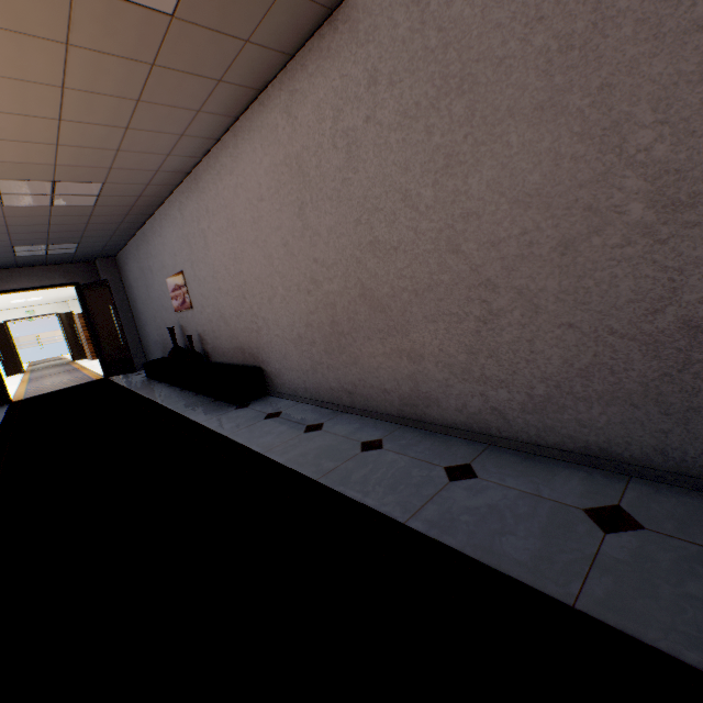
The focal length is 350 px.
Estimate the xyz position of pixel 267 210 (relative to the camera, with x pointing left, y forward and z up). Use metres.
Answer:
(0.85, 3.56, 1.43)

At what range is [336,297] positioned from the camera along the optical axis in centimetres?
314

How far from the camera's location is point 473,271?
2.14m

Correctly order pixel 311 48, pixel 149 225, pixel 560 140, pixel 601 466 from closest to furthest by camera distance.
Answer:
pixel 560 140 < pixel 601 466 < pixel 311 48 < pixel 149 225

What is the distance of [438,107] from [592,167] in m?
0.93

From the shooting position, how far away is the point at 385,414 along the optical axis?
3.06 m

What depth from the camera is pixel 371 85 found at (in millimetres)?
2312

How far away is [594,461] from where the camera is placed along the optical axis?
191cm

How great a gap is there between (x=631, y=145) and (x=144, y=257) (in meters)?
7.93

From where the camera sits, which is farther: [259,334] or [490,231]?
[259,334]

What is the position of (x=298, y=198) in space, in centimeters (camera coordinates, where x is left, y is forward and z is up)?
(48, 316, 138)

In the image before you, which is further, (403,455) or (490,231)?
(403,455)

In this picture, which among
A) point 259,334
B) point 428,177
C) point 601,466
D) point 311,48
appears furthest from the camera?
point 259,334

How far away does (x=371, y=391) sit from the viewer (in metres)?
3.13

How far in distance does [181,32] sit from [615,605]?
373 cm

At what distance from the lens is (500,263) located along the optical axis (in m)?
2.01

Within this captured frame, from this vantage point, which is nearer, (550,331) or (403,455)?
(550,331)

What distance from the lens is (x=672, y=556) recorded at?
1.33 metres

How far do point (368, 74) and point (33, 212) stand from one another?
17.3ft

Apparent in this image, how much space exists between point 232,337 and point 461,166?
3.92 metres

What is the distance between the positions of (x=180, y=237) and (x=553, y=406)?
5.55 metres

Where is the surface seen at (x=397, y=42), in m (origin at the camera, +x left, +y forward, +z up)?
(-0.27, 2.11, 1.86)

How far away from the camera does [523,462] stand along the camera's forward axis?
6.84ft
